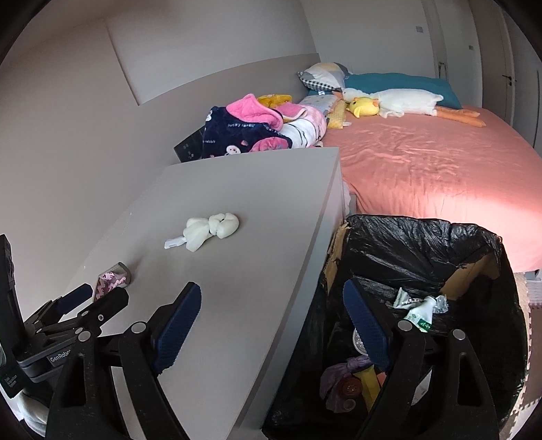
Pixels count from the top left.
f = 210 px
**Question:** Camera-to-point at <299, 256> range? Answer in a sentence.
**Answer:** In camera coordinates, the point at <299, 256> has a depth of 215 mm.

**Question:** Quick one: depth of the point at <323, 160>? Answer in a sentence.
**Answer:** The distance from the camera to the point at <323, 160> is 340 mm.

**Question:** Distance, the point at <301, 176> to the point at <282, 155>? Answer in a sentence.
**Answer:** The straight-line distance between the point at <301, 176> and the point at <282, 155> is 92 mm.

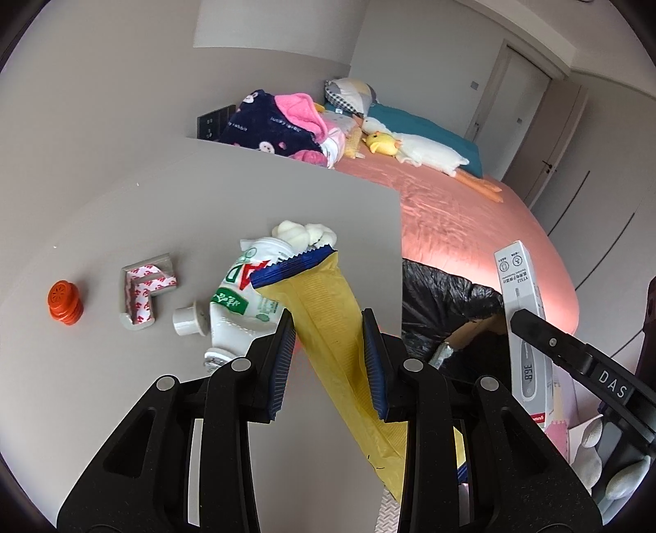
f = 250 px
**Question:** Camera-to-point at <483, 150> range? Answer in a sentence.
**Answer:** In camera coordinates, the point at <483, 150> has a depth of 3361 mm.

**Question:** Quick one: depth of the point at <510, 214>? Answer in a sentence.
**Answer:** The distance from the camera to the point at <510, 214> is 1374 mm.

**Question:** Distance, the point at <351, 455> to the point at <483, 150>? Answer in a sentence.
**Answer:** The straight-line distance between the point at <351, 455> and the point at <483, 150> is 4566 mm.

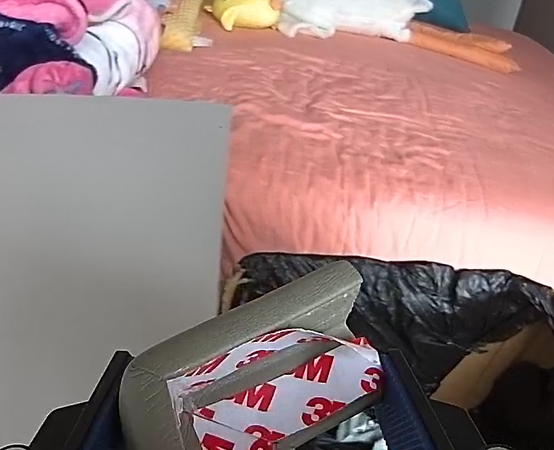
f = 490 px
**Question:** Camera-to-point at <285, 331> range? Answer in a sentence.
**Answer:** In camera coordinates, the point at <285, 331> has a depth of 102 mm.

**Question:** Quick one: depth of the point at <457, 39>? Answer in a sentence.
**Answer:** The distance from the camera to the point at <457, 39> is 1551 mm.

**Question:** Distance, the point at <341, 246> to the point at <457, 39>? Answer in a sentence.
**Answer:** The straight-line distance between the point at <341, 246> and the point at <457, 39> is 1084 mm.

